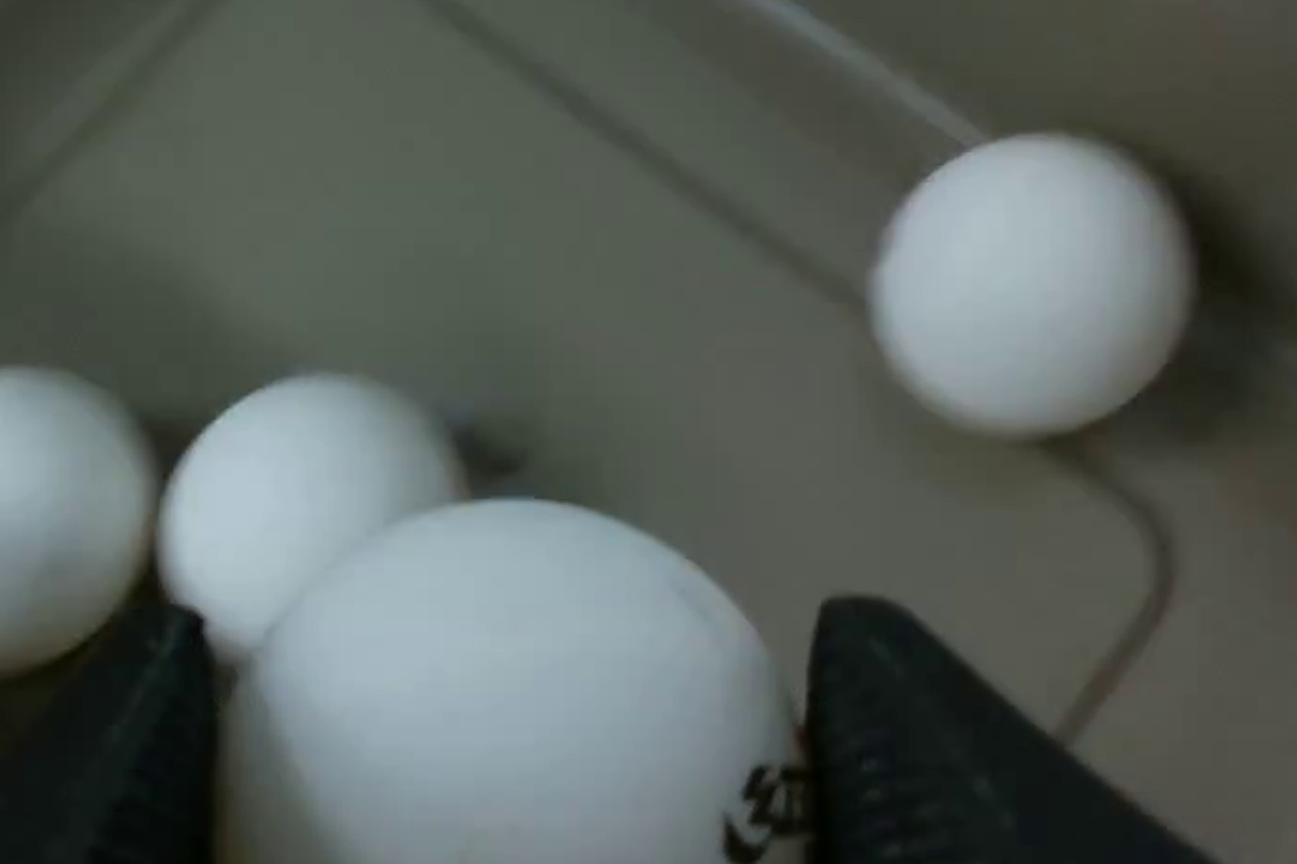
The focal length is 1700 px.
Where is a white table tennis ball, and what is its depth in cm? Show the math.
Position in the image: (1028, 292)
Opposite edges: (886, 358), (1177, 212)
Span in pixels = sqrt((1177 - 886)**2 + (358 - 212)**2) = 326 px
Physical span ~ 4.0 cm
Distance from the camera = focal length * physical span / span in pixels = 1700 * 4.0 / 326 = 20.9 cm
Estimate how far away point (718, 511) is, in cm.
24.0
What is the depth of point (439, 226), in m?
0.262
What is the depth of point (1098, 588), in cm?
23.2
